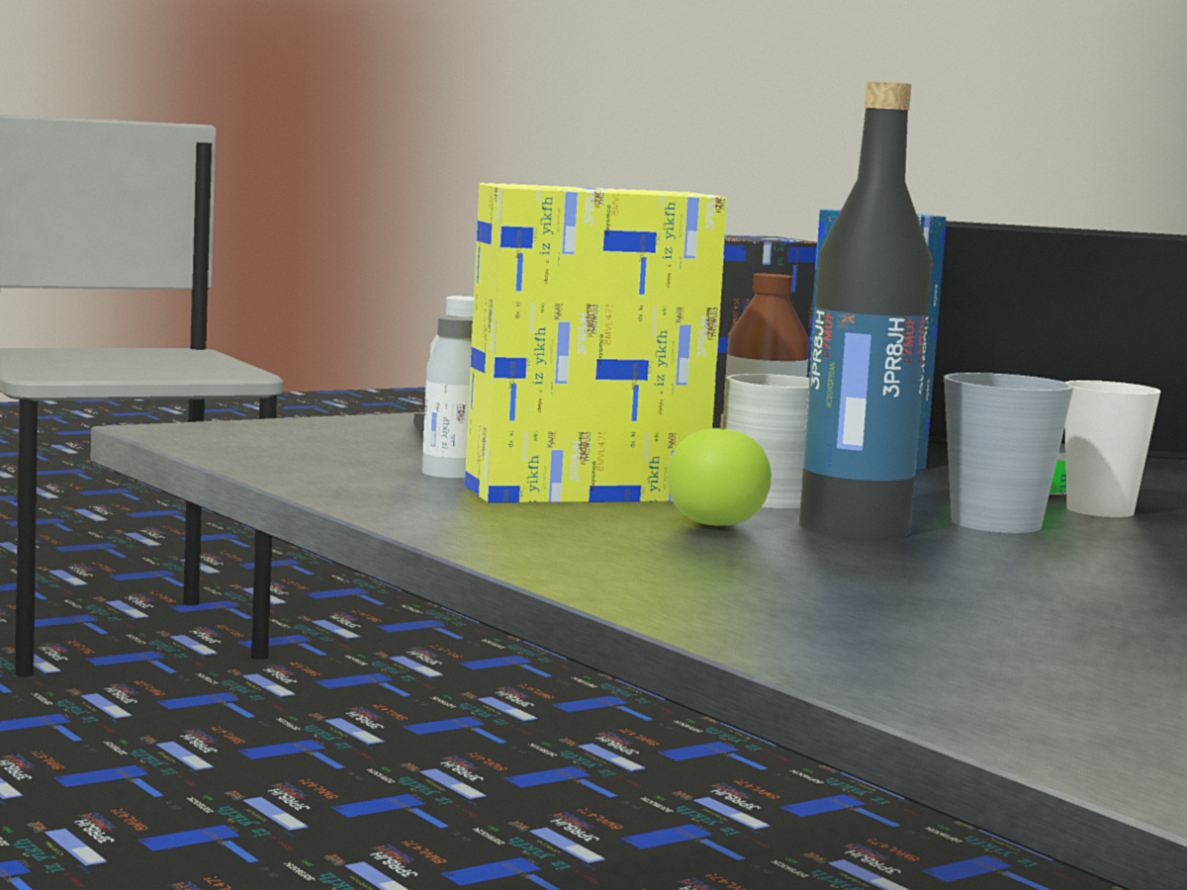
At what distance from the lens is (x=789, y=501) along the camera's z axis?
1493 mm

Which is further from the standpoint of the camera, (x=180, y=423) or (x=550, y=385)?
(x=180, y=423)

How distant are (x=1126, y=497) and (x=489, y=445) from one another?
0.472 m

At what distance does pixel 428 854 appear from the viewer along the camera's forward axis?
2556mm

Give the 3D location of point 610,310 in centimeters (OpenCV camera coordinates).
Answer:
(1.2, -9.4, 145.3)

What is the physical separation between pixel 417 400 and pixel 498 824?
391.6 centimetres

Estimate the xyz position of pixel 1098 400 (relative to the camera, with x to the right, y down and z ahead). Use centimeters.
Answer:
(36.5, -3.2, 151.3)

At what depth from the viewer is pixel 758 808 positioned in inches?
110.27

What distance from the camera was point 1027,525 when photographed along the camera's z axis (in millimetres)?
1450

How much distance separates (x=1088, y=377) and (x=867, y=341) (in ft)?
1.578

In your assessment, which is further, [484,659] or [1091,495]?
[484,659]

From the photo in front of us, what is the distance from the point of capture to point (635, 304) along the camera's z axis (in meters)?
1.458

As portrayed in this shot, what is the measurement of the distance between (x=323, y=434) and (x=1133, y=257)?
0.676 meters

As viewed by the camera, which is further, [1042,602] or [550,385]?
[550,385]

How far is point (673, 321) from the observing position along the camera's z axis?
4.819ft

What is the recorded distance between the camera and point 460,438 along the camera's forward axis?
5.035 feet

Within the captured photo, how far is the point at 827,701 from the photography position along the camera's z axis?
3.258 feet
